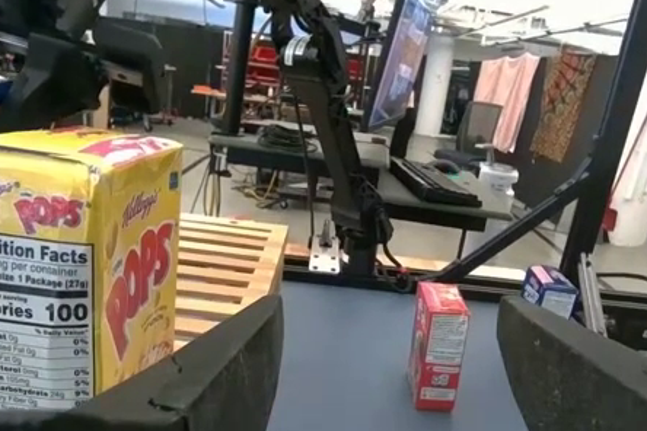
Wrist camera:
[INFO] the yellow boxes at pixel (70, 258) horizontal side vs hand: Left.
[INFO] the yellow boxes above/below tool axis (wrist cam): 6 millimeters up.
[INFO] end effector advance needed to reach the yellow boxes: 20 millimeters.
